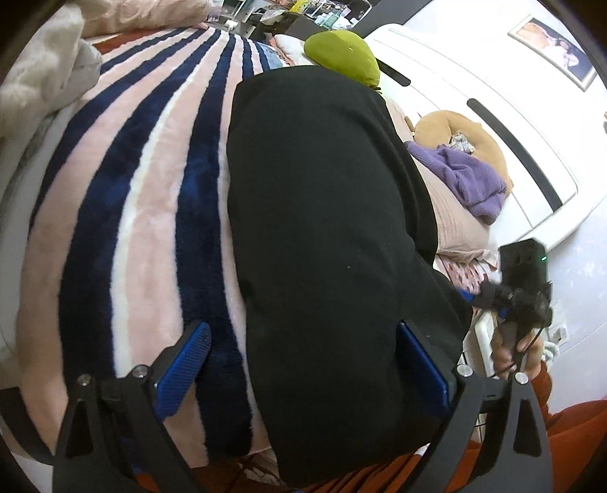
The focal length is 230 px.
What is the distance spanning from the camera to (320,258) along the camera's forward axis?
0.368 feet

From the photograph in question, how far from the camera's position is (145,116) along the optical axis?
179 millimetres

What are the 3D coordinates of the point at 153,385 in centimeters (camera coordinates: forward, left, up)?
(5.9, 5.2, -4.5)

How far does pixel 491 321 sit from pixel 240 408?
65.3cm

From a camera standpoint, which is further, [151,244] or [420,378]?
[151,244]

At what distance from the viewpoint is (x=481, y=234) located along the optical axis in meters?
0.448

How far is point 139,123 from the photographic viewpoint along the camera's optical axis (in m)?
0.170

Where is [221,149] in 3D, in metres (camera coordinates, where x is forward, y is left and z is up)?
(0.215, 0.085, 0.112)

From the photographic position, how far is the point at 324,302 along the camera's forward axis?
10.5 centimetres

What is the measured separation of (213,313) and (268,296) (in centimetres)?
4.2

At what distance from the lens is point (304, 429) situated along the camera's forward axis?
0.285 ft

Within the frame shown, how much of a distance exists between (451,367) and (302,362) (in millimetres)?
65

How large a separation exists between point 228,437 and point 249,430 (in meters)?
0.014

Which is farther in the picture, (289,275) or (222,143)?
(222,143)

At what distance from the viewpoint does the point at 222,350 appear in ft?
0.393

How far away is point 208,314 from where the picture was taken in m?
0.129

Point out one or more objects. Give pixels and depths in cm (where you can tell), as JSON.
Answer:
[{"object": "large black garment", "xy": [323, 228], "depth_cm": 11.8}, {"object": "green cushion", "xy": [342, 53]}, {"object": "purple knit garment", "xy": [470, 175], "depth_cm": 42.7}, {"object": "cream blanket", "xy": [42, 76]}, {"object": "tan pillow", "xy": [474, 133], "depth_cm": 55.5}, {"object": "white headboard", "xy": [493, 95]}]

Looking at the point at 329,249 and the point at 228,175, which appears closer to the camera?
the point at 329,249
